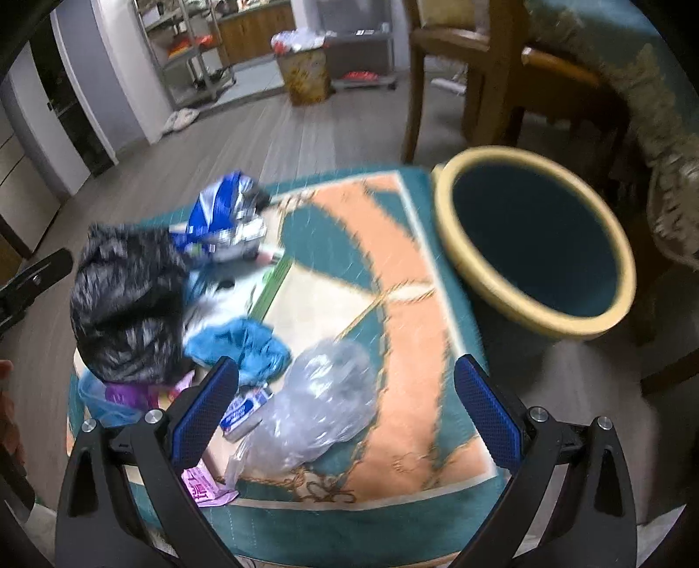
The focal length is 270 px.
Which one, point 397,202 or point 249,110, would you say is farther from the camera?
point 249,110

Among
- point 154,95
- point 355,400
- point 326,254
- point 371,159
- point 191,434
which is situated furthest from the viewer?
point 154,95

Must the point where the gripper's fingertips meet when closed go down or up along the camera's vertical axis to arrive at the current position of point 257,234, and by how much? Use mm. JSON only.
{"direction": "up", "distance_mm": 80}

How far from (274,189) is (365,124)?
747mm

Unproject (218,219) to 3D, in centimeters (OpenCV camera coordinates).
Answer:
(-11.1, -5.8, 21.0)

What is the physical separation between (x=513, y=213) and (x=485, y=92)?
0.191 meters

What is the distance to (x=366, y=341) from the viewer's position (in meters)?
0.213

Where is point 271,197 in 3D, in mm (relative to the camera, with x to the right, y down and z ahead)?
(-96, -112, 322)

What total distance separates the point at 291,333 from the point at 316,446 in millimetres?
105

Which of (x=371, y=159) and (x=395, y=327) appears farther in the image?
(x=371, y=159)

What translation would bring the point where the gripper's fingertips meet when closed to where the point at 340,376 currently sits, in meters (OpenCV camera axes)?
(-0.005, 0.022, 0.036)

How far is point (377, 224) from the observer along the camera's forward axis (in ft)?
0.898

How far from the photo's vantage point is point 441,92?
105.3cm

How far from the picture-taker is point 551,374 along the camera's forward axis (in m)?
0.369

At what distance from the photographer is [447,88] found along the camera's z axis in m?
1.072

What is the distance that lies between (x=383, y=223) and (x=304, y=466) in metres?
0.236

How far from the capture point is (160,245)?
0.173 meters

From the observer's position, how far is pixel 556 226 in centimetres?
30.6

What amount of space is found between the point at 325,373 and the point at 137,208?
1.144 metres

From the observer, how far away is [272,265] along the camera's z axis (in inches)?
9.55

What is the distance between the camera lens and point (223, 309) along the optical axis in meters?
0.221

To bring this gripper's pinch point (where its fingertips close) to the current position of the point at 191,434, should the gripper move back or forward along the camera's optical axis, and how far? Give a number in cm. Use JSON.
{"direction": "back", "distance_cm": 6.6}

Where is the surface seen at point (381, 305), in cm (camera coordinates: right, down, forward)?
(3.0, 1.7, 22.7)

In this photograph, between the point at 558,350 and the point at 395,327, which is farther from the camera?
the point at 558,350

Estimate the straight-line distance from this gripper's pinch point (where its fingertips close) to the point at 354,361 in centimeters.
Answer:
4.3

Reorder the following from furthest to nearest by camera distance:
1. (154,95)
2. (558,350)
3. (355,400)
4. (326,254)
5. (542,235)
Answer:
(154,95)
(558,350)
(542,235)
(326,254)
(355,400)

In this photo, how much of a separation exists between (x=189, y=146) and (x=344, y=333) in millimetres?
1374
